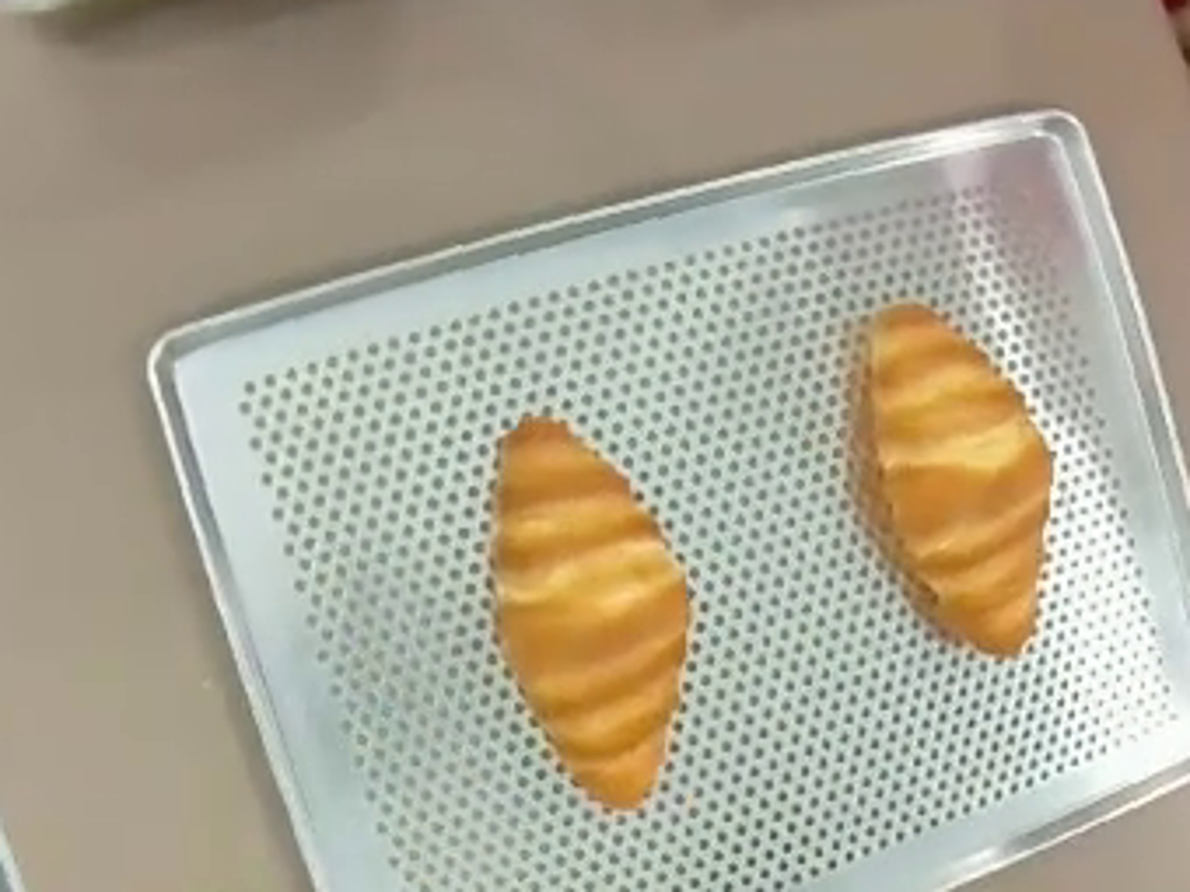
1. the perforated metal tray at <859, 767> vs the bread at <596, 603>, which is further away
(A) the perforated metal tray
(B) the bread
A
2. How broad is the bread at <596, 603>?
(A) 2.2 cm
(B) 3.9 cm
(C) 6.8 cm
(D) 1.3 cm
C
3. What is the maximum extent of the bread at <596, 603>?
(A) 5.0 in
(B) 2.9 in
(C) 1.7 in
A
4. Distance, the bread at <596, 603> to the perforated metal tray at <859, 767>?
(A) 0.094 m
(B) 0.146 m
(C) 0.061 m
B
